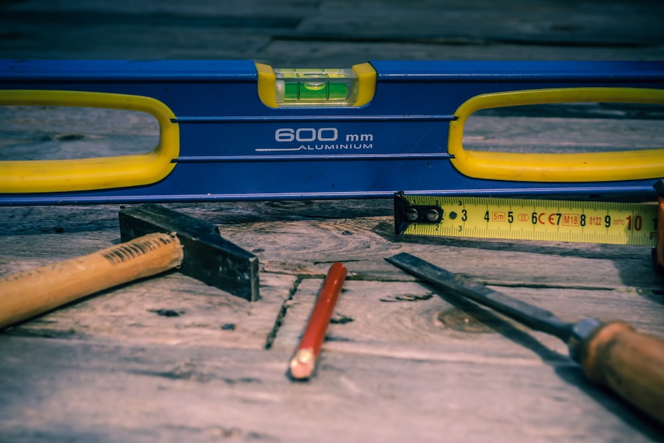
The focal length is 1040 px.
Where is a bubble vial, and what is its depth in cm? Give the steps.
Pixel: (315, 87)
Edge pixels: (275, 86), (356, 88)
Apparent size = √((356 − 275)² + (88 − 86)²) = 81 px
True size ≈ 3.5 cm
Distance = focal length × true size ÷ apparent size = 1040 × 3.5 ÷ 81 = 44.9 cm
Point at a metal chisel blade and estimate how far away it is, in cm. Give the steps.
Pixel: (485, 296)
Edge pixels: (388, 258), (571, 332)
Apparent size = √((571 − 388)² + (332 − 258)²) = 197 px
True size ≈ 7.0 cm
Distance = focal length × true size ÷ apparent size = 1040 × 7.0 ÷ 197 = 37.0 cm
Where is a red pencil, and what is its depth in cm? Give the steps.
Pixel: (318, 323)
Edge pixels: (297, 377), (340, 263)
Apparent size = √((340 − 297)² + (377 − 263)²) = 122 px
True size ≈ 4.2 cm
Distance = focal length × true size ÷ apparent size = 1040 × 4.2 ÷ 122 = 35.8 cm
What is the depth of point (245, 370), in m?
0.346
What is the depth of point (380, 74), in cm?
43.9
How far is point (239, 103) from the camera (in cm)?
43.9
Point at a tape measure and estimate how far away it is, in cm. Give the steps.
Pixel: (528, 218)
Edge pixels: (394, 214), (657, 226)
Apparent size = √((657 − 394)² + (226 − 214)²) = 263 px
True size ≈ 11.0 cm
Distance = focal length × true size ÷ apparent size = 1040 × 11.0 ÷ 263 = 43.5 cm
